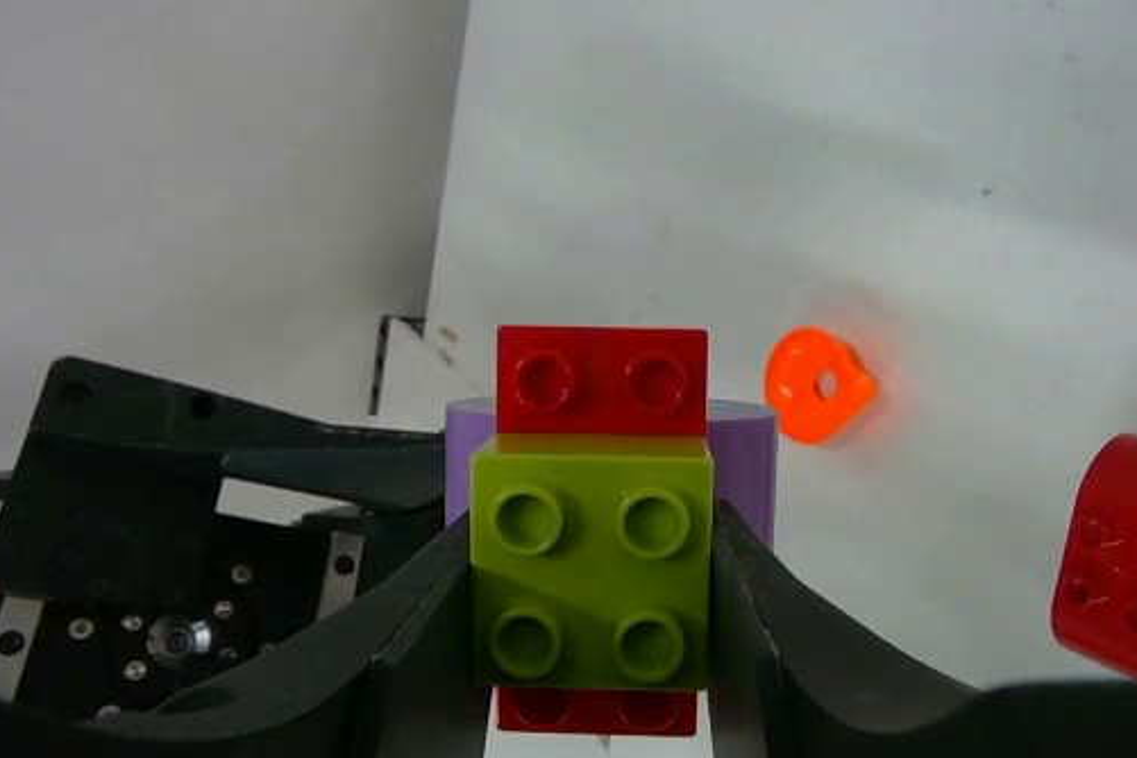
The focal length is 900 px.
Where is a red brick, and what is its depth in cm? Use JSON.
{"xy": [600, 371], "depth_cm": 13.2}
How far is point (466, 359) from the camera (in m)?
0.663
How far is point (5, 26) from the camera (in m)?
0.557
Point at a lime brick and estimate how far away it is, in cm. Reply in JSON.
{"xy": [595, 534], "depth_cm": 11.7}
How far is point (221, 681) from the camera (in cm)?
7.7
